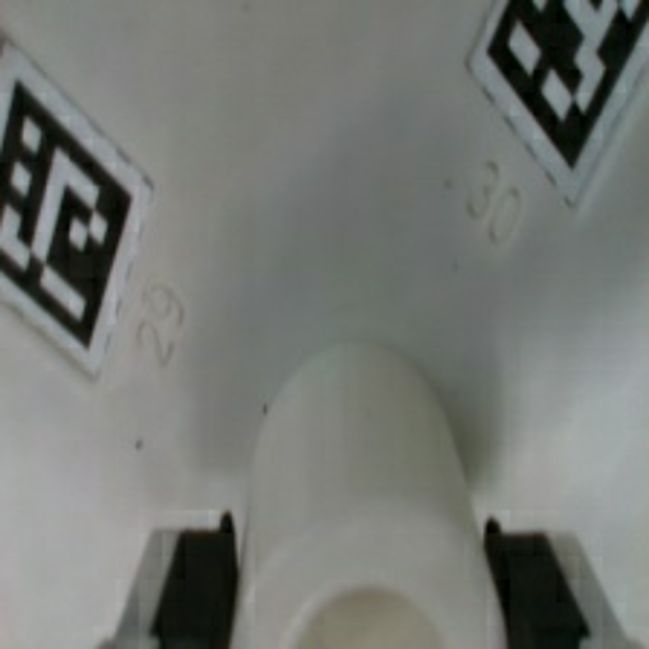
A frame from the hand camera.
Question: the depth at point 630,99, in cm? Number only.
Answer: 7.6

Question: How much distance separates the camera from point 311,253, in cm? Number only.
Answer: 8.1

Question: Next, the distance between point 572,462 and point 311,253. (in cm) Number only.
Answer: 5.8

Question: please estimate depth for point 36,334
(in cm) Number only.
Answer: 8.4

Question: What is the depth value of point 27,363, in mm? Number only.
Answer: 85

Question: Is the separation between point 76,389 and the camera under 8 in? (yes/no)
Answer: Yes.

